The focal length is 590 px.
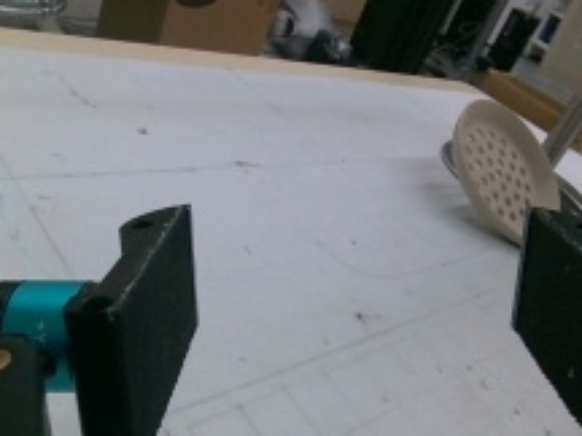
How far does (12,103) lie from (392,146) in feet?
0.861

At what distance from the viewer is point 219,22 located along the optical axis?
1872mm

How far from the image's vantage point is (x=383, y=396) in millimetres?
218

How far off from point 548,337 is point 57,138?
249 mm

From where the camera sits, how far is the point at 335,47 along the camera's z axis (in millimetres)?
2516

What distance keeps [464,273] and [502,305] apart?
2.7 centimetres

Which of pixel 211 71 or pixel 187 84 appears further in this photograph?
pixel 211 71

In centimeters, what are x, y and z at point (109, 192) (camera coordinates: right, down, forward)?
(-8.0, -1.1, 26.1)

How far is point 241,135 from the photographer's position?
35.9 cm

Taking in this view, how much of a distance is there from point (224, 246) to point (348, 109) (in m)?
0.250

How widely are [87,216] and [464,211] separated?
25.0 cm

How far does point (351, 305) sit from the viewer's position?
0.258m

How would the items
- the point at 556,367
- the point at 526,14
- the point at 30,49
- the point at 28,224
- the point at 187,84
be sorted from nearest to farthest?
1. the point at 556,367
2. the point at 28,224
3. the point at 30,49
4. the point at 187,84
5. the point at 526,14

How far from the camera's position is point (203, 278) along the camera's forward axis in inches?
9.29

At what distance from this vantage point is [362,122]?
0.464 metres

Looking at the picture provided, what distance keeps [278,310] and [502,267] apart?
0.553 ft

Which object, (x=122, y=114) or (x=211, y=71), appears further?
(x=211, y=71)

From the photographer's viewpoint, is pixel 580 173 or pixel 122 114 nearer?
pixel 122 114

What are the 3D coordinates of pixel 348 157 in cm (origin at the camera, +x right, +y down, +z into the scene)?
(3.9, -4.1, 39.5)

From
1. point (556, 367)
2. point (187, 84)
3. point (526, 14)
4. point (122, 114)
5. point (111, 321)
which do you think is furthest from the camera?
point (526, 14)

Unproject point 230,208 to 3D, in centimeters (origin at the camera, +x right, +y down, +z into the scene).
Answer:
(-2.9, -0.5, 28.7)

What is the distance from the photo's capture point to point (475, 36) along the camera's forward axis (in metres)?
3.492

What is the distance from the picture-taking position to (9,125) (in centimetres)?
27.5
